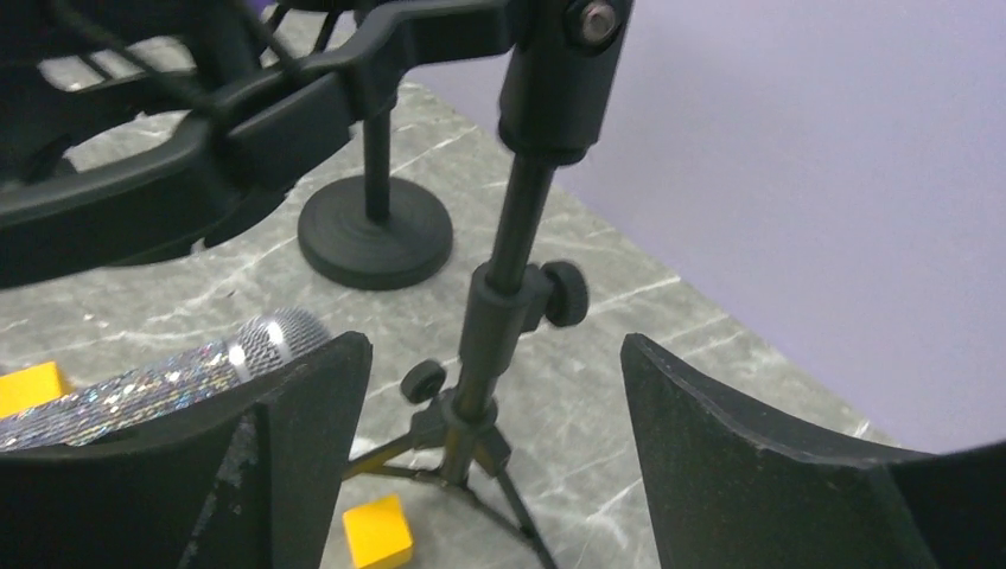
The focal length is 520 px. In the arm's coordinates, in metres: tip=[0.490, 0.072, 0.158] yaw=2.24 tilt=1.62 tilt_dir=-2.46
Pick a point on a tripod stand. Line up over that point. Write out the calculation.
Tripod stand: at (556, 85)
Where the gripper would land: (492, 346)
Offset right in the picture ~ -0.001 m
Offset up in the picture ~ 0.005 m
Picture right, in the arm's axes = (cos(yaw), sin(yaw)) = (cos(2.24), sin(2.24)) = (-0.620, 0.784)
Picture up, in the arm's axes = (-sin(yaw), cos(yaw)) = (-0.784, -0.620)
Move = offset right * picture right + offset up * picture up = -0.001 * (-0.620, 0.784) + 0.005 * (-0.784, -0.620) = (-0.003, -0.004) m
Goal = tip + move = (0.490, 0.072) + (-0.003, -0.004) = (0.487, 0.068) m
Length of the move = sqrt((-0.003)**2 + (-0.004)**2) = 0.005 m
Already lined up (within 0.02 m)? 0.005 < 0.02, so yes
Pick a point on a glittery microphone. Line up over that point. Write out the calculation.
Glittery microphone: at (156, 390)
Where the gripper would land: (492, 346)
Offset right in the picture ~ -0.138 m
Offset up in the picture ~ 0.034 m, ignoring height (the point only appears below the landing spot because of the viewpoint)
Picture right, in the arm's axes = (cos(yaw), sin(yaw)) = (cos(2.24), sin(2.24)) = (-0.620, 0.784)
Picture up, in the arm's axes = (-sin(yaw), cos(yaw)) = (-0.784, -0.620)
Move = offset right * picture right + offset up * picture up = -0.138 * (-0.620, 0.784) + 0.034 * (-0.784, -0.620) = (0.059, -0.129) m
Goal = tip + move = (0.490, 0.072) + (0.059, -0.129) = (0.549, -0.057) m
Length of the move = sqrt(0.059**2 + (-0.129)**2) = 0.142 m
Already lined up (within 0.02 m)? 0.142 >= 0.02, so no
